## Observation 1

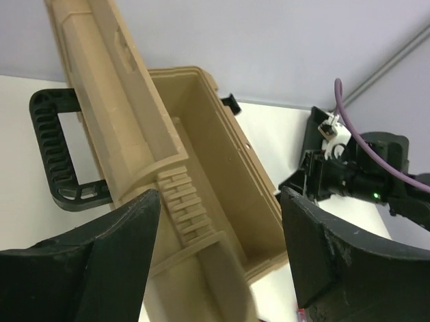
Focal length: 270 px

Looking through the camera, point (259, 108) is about 89 cm away.
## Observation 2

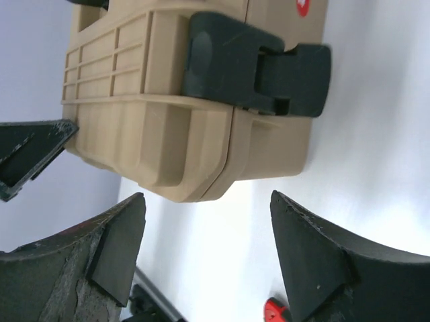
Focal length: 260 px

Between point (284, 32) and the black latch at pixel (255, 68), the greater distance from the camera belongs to point (284, 32).
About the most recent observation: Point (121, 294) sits 11 cm from the camera.
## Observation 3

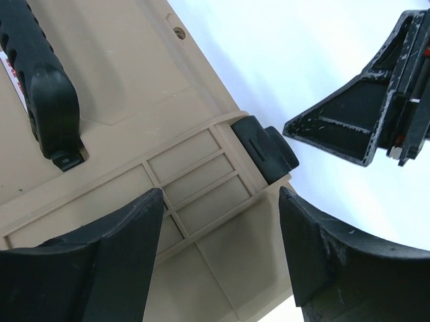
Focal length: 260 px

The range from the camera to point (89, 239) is 8 cm.
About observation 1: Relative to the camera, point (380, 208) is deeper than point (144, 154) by 69 cm.
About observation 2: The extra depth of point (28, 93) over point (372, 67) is 28 cm.
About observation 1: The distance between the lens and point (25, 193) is 50 cm.
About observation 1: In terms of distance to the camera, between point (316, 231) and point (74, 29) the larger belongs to point (74, 29).
